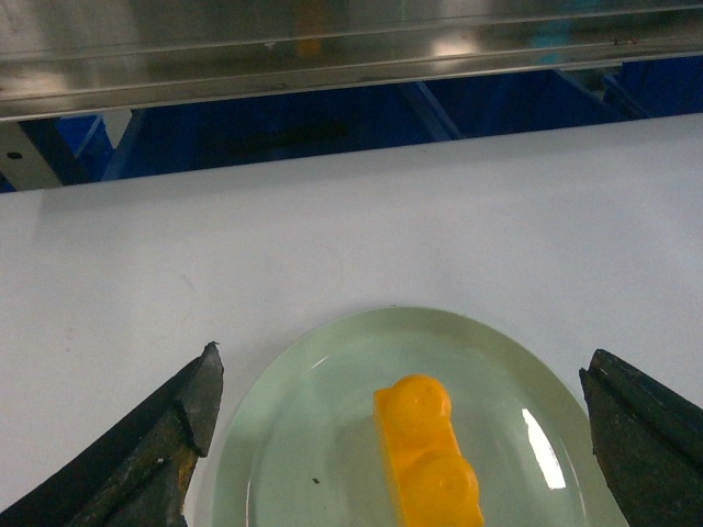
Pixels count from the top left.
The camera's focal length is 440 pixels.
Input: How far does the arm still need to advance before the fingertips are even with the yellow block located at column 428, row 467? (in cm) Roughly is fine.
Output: 3 centimetres
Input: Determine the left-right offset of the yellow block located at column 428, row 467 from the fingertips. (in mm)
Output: 18 millimetres right
